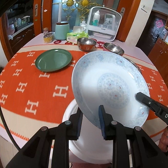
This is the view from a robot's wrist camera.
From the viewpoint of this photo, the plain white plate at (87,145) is sixteen centimetres away.
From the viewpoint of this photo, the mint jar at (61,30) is forty-four centimetres away.
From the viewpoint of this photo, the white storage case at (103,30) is fifty-one centimetres away.
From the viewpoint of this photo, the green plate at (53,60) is thirty-five centimetres away.
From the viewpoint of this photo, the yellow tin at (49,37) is forty-four centimetres away.
